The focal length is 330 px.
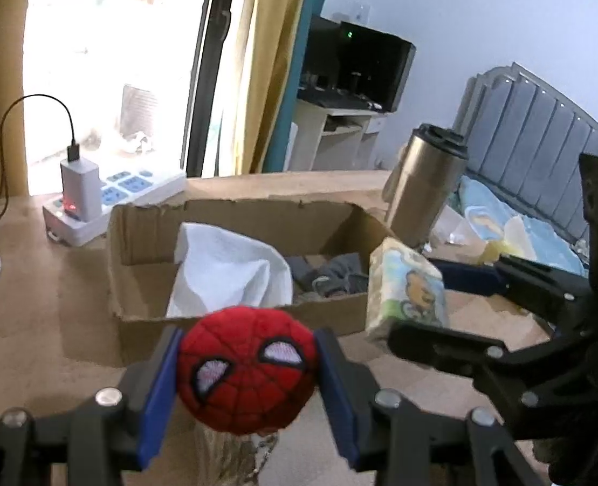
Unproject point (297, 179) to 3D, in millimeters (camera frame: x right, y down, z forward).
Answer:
(-1, -106, 554)

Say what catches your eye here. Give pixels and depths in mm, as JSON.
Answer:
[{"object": "red Spider-Man plush ball", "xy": [245, 371], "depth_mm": 99}, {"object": "cardboard box", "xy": [135, 250], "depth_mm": 275}]

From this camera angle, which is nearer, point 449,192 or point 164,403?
point 164,403

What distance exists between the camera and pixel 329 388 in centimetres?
9.5

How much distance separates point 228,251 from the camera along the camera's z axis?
0.918 ft

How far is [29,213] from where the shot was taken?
0.298 metres

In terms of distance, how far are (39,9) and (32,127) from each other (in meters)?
0.815

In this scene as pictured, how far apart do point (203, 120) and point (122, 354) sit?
1.199m

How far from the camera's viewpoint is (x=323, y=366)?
0.338ft

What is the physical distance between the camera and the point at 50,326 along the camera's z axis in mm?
205

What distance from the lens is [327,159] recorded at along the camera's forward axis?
5.178ft

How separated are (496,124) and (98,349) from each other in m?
2.303

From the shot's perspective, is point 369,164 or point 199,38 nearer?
point 199,38

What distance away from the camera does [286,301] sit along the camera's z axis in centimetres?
27.2

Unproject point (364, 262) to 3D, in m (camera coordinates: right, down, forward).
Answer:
(0.074, 0.021, 0.367)

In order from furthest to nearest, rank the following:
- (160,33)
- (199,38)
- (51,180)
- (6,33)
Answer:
(51,180)
(160,33)
(199,38)
(6,33)

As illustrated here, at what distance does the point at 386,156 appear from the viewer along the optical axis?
218.6 cm

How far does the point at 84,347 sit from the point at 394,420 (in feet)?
0.766
